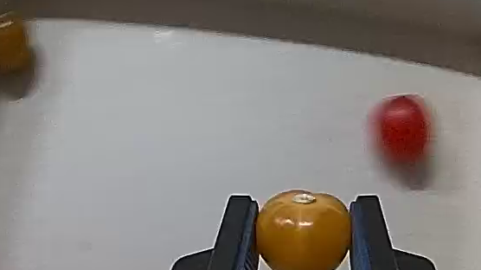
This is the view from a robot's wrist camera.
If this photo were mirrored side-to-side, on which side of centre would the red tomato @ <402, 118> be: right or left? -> left
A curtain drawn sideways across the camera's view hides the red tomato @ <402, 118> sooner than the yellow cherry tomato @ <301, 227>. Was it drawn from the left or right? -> right
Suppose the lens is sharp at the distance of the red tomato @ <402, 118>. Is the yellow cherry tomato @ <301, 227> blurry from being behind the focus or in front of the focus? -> in front of the focus
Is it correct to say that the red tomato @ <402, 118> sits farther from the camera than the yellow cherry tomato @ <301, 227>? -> yes
